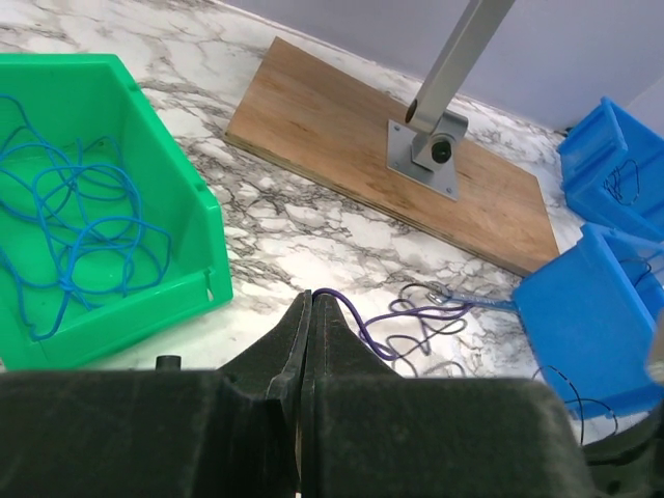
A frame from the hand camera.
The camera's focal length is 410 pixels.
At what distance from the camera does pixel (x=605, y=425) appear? 40.2 cm
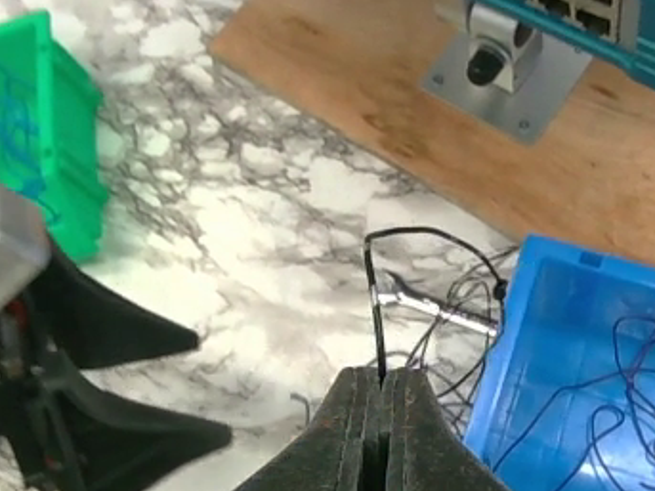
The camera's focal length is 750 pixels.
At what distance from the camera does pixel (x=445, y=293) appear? 51.4 cm
